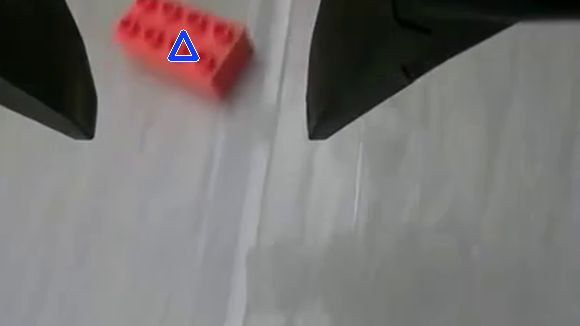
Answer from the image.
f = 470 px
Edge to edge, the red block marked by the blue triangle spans 40 millimetres.
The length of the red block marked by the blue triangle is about 70 millimetres.
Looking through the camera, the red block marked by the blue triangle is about 225 millimetres away.
